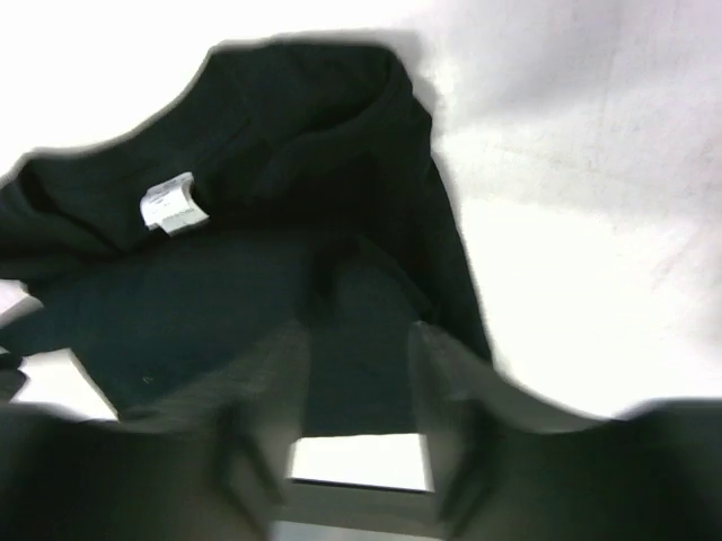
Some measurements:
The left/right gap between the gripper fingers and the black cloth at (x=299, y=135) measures 2.1 cm left.
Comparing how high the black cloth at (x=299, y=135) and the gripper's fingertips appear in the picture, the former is higher.
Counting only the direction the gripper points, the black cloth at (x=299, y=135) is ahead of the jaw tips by 7.8 cm.
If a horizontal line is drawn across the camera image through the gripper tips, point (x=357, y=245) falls above it.
